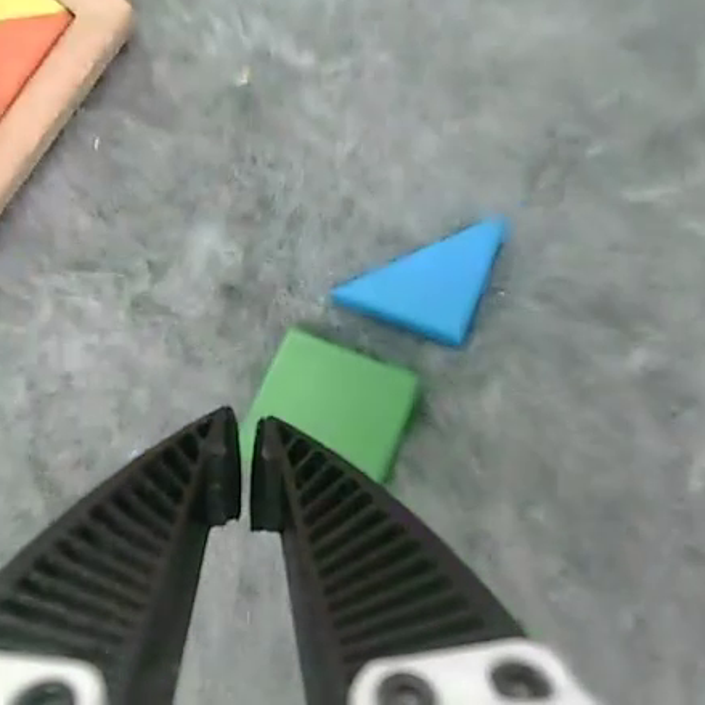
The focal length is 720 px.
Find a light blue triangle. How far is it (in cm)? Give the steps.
Position in the image: (424, 281)
Opposite edges: (414, 253), (455, 345)
Span in the image = sqrt((455 - 414)^2 + (345 - 253)^2) = 101 px
Physical span ≈ 2.5 cm
Depth = focal length * physical span / span in the image = 720 * 2.5 / 101 = 17.8 cm
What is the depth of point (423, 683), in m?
0.07
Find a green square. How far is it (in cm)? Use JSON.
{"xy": [336, 400], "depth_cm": 18.1}
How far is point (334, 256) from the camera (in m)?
0.19
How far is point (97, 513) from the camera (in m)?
0.10
